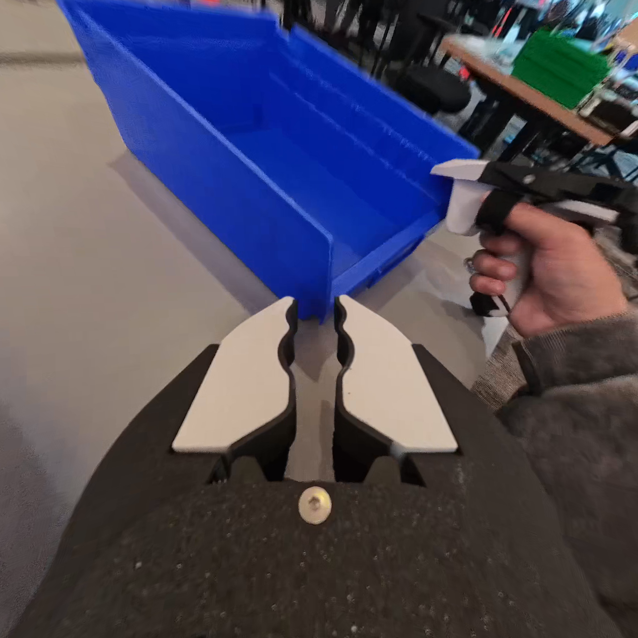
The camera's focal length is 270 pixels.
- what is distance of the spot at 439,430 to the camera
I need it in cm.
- It's 6.6 cm away.
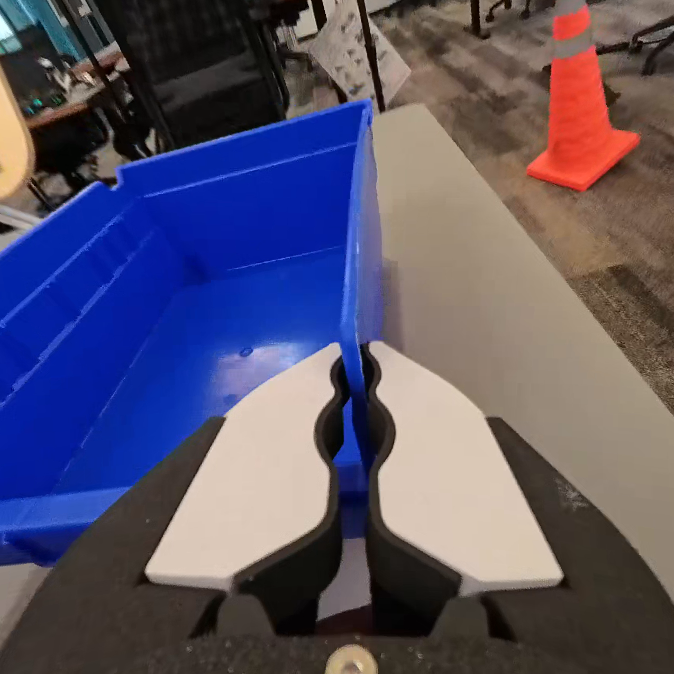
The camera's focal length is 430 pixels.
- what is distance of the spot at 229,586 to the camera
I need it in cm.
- It's 5.9 cm away.
